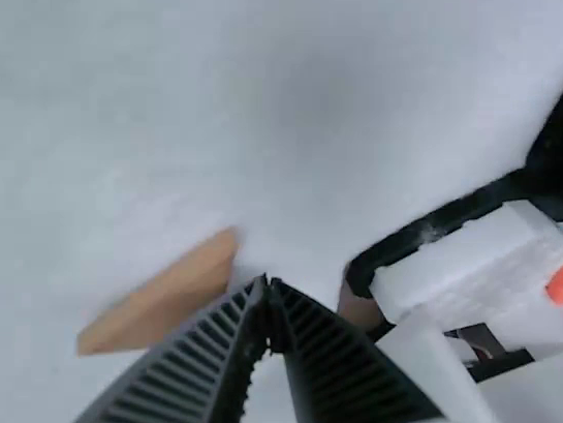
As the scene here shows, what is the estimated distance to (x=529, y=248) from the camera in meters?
0.139

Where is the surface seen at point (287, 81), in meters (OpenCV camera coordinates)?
(0.001, -0.028, 0.099)

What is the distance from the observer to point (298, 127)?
0.107 meters

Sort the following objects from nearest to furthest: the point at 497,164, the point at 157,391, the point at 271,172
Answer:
the point at 157,391
the point at 271,172
the point at 497,164

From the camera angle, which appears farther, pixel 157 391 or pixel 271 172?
pixel 271 172

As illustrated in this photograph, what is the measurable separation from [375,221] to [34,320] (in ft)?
0.309

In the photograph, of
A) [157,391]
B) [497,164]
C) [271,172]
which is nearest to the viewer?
[157,391]

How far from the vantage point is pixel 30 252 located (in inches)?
4.23

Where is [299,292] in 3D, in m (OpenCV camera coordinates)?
(0.004, 0.020, 0.115)

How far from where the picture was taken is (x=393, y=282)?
0.464 ft

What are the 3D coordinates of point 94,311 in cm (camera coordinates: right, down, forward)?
(-5.0, 2.7, 12.6)

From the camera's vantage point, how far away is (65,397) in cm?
14.5

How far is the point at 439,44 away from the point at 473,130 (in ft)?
0.098

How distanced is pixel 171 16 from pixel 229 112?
0.072ft

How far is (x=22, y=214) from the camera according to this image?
0.101m

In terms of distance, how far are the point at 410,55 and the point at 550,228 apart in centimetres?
7.6

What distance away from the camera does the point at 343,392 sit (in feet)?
0.289

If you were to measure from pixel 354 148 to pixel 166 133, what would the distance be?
0.149ft

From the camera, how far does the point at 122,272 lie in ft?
0.391

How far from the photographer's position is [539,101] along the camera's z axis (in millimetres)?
123

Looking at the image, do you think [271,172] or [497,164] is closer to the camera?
[271,172]

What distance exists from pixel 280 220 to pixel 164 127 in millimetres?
40

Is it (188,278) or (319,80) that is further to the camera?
(188,278)
